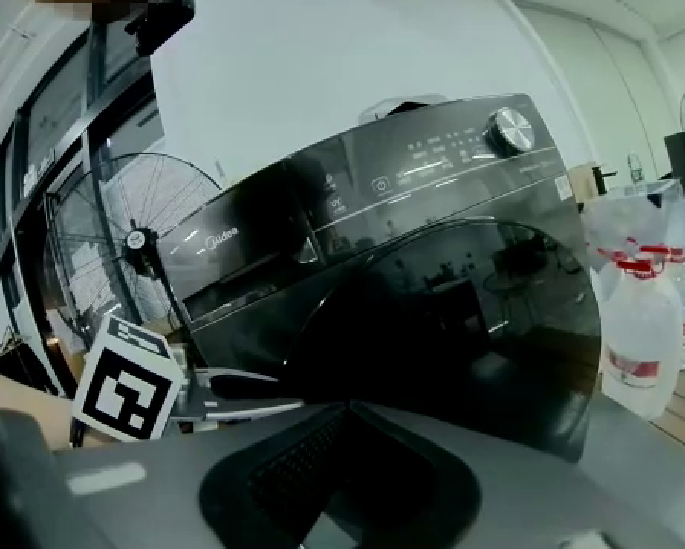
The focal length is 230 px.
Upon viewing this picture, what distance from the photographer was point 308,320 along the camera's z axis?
25.1 cm

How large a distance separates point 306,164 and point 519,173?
0.26m

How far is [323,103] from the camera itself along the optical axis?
0.93m

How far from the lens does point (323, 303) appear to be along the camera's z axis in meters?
0.25

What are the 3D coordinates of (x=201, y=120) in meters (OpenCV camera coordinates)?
(-0.686, -0.760, 0.927)

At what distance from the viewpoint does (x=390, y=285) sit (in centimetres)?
24.6

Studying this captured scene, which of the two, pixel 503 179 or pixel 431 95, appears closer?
pixel 503 179

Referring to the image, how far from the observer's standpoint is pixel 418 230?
0.796ft

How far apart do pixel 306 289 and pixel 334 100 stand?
1.06 m

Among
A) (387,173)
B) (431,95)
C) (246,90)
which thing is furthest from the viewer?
(246,90)

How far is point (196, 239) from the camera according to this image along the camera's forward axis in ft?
0.84

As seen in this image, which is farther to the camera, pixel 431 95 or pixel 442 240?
pixel 431 95

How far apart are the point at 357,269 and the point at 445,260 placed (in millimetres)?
100

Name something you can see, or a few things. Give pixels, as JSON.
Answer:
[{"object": "door", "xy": [473, 337]}]

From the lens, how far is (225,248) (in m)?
0.25

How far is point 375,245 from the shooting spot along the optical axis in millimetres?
245

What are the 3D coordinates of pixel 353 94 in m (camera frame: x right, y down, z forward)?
(0.047, -0.835, 0.930)

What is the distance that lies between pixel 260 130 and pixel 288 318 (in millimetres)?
1032
